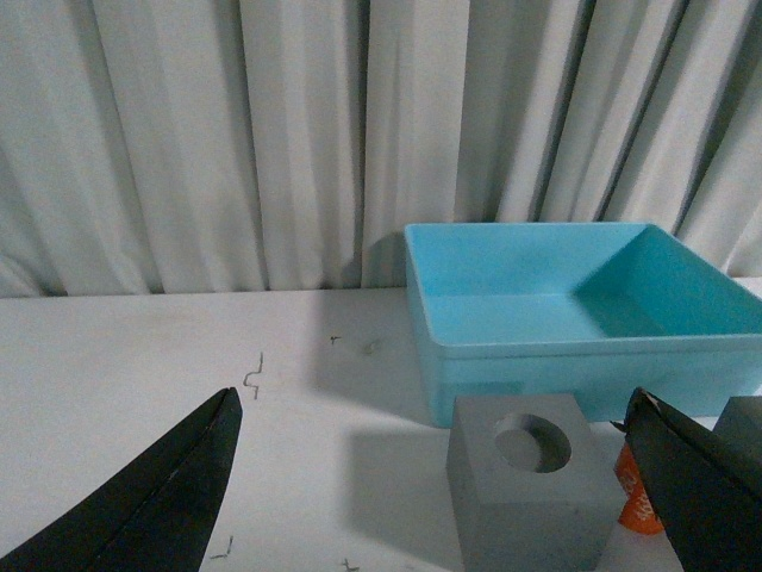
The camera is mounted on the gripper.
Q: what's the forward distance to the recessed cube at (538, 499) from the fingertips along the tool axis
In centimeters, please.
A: Looks like 10.4 centimeters.
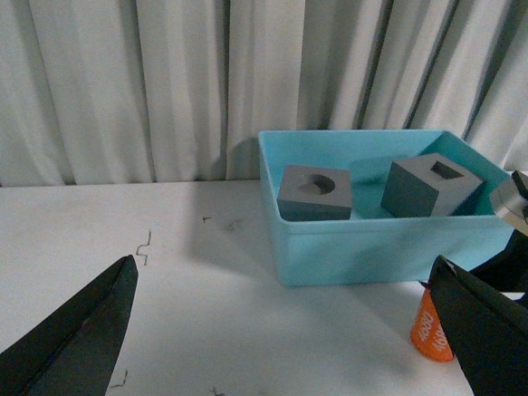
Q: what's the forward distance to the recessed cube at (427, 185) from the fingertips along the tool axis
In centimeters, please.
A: Looks like 33.3 centimeters.
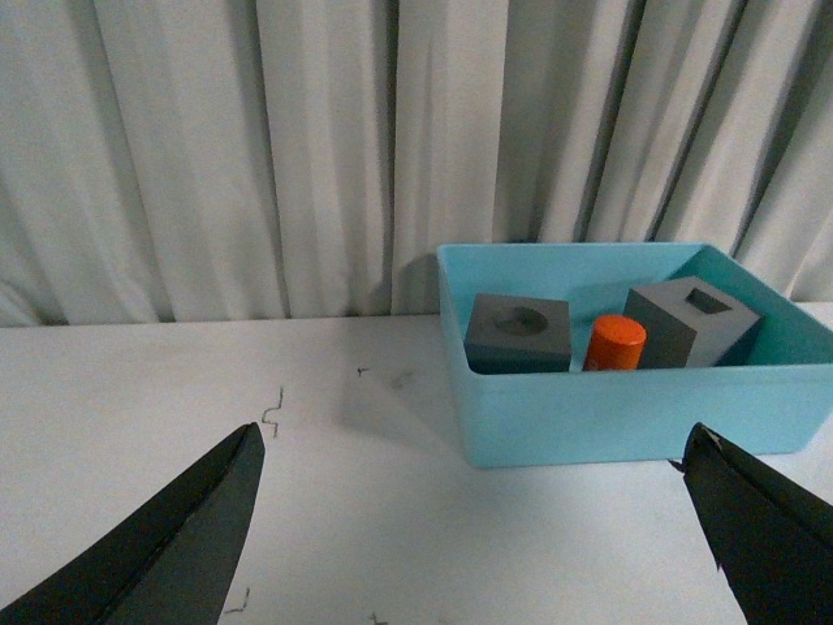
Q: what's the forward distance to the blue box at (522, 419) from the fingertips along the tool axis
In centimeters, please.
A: Looks like 23.0 centimeters.
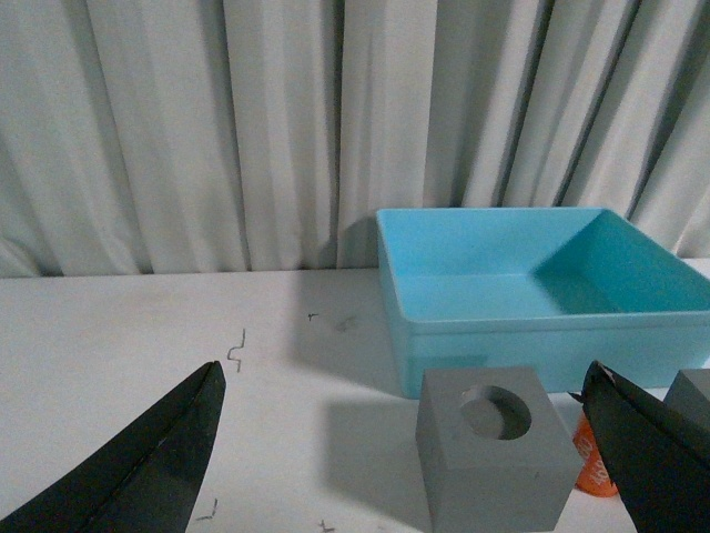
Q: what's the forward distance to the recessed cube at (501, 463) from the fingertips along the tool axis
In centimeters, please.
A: Looks like 10.6 centimeters.
